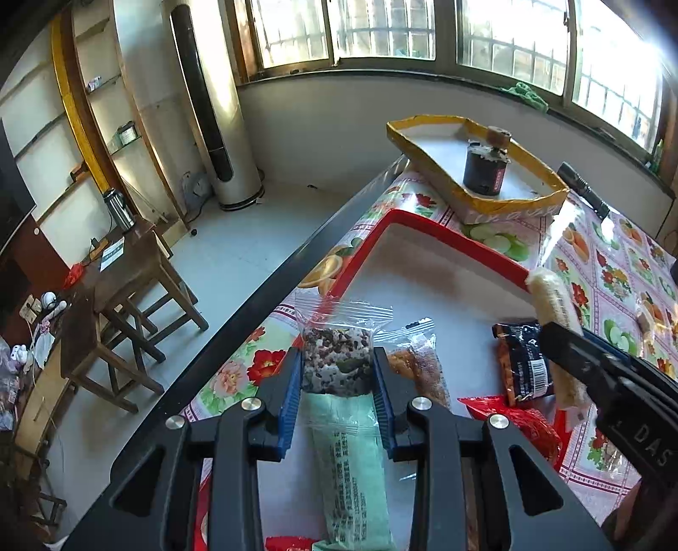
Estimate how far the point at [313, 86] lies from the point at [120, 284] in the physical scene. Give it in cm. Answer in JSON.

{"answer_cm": 139.1}

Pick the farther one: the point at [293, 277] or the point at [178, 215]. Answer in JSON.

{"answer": "point at [178, 215]"}

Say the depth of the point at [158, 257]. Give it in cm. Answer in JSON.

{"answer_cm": 83.0}

